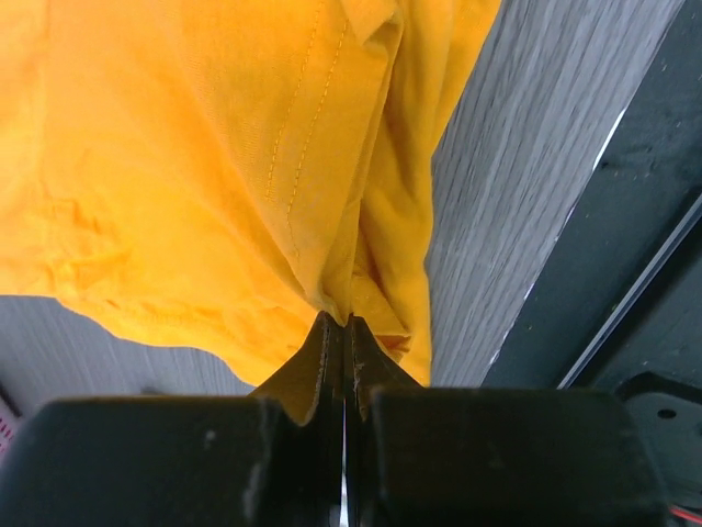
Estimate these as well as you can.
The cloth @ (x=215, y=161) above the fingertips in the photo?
Yes.
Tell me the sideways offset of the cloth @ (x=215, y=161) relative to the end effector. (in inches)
2 in to the left, roughly.
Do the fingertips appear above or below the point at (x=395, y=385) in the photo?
The fingertips appear above the point at (x=395, y=385) in the photo.
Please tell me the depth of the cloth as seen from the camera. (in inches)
Looks like 6 in.
